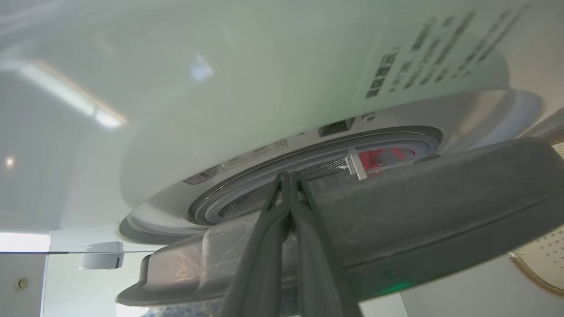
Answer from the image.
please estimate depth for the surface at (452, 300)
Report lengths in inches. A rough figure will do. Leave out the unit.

27

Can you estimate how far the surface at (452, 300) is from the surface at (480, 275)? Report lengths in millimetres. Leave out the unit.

193

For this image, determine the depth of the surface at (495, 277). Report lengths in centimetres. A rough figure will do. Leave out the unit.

51

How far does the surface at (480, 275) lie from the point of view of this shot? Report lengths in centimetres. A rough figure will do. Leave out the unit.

55

